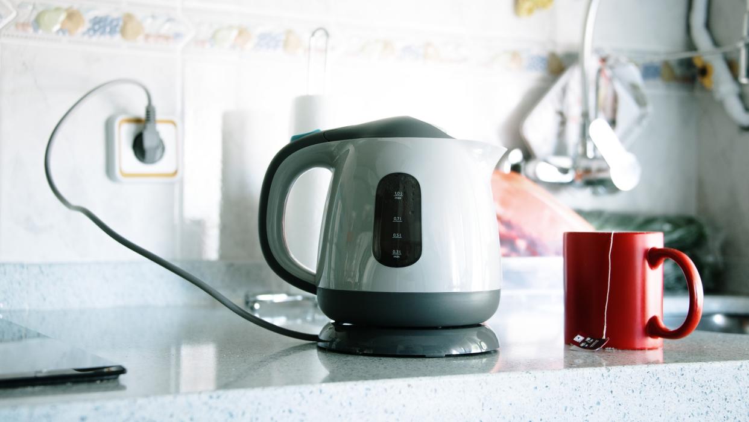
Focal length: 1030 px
Q1. Let's figure out how wide the electric kettle at 393,225 is.
[a] 0.116 metres
[b] 0.382 metres
[c] 0.211 metres
A1. c

Q2. In the real world which is larger: the kettle power stand at 407,340 or the kettle lid at 386,129?
[a] the kettle lid
[b] the kettle power stand
A2. b

Q3. Calculate the distance from the kettle power stand at 407,340 to the kettle lid at 386,129.
[a] 0.084 metres
[b] 0.040 metres
[c] 0.177 metres
[d] 0.019 metres
A3. c

